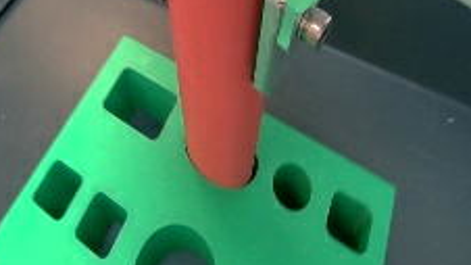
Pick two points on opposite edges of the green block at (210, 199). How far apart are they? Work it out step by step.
True size ≈ 25.6 cm
Endpoints: (17, 199), (392, 199)
Size in the image = 392 - 17 = 375 px
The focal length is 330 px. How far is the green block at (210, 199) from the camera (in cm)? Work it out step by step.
Depth = focal length × true size / size in the image = 330 × 25.6 / 375 = 22.5 cm
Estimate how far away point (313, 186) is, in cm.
22.2
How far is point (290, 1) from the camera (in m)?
0.11
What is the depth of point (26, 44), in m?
0.35
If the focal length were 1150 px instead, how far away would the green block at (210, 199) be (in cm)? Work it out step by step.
Depth = focal length × true size / size in the image = 1150 × 25.6 / 375 = 78.5 cm
